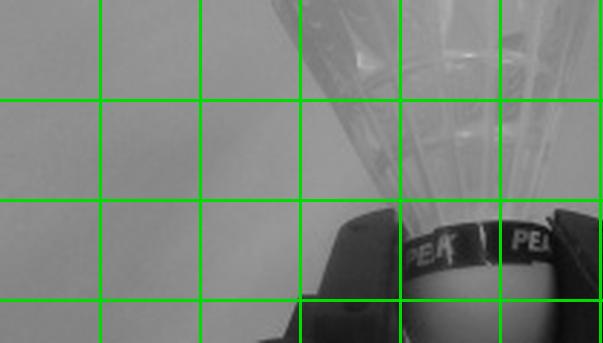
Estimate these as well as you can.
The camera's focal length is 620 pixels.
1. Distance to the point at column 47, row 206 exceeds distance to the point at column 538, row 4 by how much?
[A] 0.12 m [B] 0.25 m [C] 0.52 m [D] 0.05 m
A
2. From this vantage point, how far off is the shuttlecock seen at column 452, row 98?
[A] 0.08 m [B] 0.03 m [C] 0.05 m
A
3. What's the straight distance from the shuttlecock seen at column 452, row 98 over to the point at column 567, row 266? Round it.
0.03 m.
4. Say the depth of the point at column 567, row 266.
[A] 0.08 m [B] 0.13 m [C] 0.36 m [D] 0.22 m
A
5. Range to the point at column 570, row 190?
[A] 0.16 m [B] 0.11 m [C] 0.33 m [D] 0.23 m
D
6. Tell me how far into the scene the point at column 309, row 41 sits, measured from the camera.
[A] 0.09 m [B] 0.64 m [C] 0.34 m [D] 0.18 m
A
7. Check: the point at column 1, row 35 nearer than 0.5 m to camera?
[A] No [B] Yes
B
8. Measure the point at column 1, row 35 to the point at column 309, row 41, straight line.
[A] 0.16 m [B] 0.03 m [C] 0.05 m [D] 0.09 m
A
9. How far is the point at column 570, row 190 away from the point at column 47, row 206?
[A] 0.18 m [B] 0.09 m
A
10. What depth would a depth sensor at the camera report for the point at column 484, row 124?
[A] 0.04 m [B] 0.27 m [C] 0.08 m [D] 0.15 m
C
